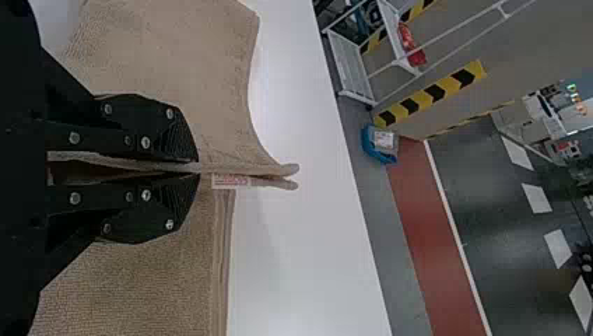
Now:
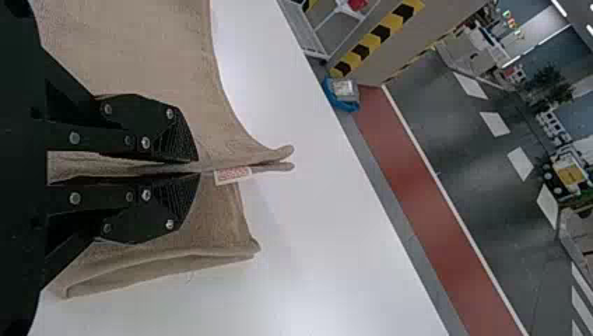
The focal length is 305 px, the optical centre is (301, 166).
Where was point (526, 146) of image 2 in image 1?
[567, 228]
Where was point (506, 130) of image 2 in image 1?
[548, 208]
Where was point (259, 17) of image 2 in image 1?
[308, 104]
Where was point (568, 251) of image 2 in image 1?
out of view
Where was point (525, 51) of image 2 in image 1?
[583, 127]
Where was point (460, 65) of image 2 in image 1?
[511, 130]
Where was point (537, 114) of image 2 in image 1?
[586, 196]
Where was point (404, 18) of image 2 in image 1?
[463, 84]
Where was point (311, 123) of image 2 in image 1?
[337, 244]
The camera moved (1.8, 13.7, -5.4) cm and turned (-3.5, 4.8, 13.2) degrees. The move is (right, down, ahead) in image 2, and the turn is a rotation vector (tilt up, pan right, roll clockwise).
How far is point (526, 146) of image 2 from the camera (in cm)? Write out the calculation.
Same point in image 1: (567, 228)
Lens distortion: small
With the camera's turn undone = (567, 228) rotated by (3.5, -4.8, -13.2) degrees = (529, 151)
Shift in y = 151 − 146 = 5 px, too small to triangulate
Depth by eye ≈ 775.8 cm
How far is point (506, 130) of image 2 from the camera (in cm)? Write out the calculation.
Same point in image 1: (548, 208)
Lens distortion: small
With the camera's turn undone = (548, 208) rotated by (3.5, -4.8, -13.2) degrees = (509, 136)
Shift in y = 136 − 130 = 6 px, too small to triangulate
Depth by eye ≈ 692.1 cm
